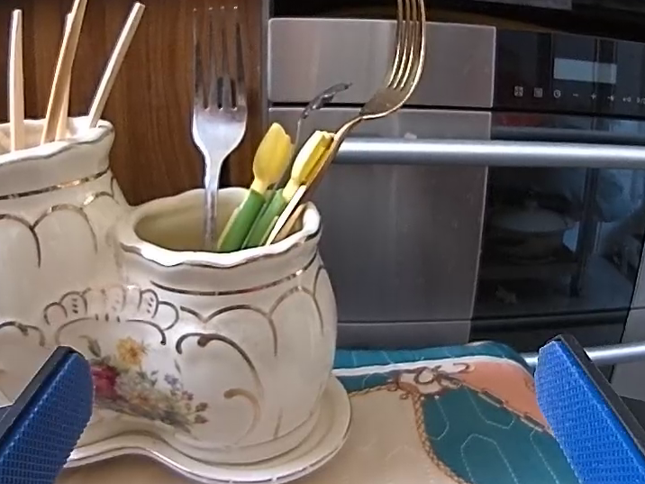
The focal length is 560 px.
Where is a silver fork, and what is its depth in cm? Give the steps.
Location: (213, 132)
Opposite edges: (191, 128), (245, 129)
Apparent size = √((245 − 191)² + (129 − 128)²) = 54 px
Actual size ≈ 2.4 cm
Distance from the camera = focal length × actual size ÷ apparent size = 560 × 2.4 ÷ 54 = 24.9 cm
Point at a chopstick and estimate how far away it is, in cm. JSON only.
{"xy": [58, 104], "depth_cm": 22.8}
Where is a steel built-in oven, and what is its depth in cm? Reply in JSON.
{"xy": [578, 186], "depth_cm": 49.7}
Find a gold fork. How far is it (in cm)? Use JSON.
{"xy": [408, 59], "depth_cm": 23.1}
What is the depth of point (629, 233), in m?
0.514
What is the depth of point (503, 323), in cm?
54.5
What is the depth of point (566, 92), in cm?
47.5
